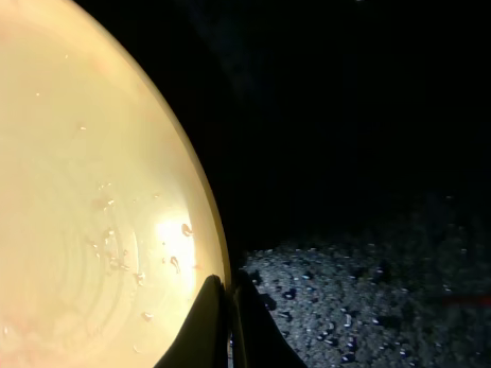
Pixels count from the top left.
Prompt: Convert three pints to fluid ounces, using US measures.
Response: 48 US fluid ounces

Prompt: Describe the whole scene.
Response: A large, smooth, pale object with a curved edge fills the left side, with droplets and a bright reflection on it. The rest is a dark surface, speckled with water drops toward the lower right. Dark gripper tips reach in from the bottom edge.

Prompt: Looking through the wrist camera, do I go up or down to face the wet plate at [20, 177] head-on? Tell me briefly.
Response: Up in the wrist-cam view.

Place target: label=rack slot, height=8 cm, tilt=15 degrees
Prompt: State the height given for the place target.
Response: 8 cm

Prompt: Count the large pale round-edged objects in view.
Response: Just one.

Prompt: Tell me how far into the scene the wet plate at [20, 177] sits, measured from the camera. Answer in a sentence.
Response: The wet plate at [20, 177] sits about 5.1 inches away.

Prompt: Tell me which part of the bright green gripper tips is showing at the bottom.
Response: The gripper tips there are black, not green.

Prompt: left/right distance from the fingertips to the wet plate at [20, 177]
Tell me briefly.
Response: About 3.0 inches left, I think.

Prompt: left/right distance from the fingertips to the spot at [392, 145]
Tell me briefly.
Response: About 1.9 inches right, I think.

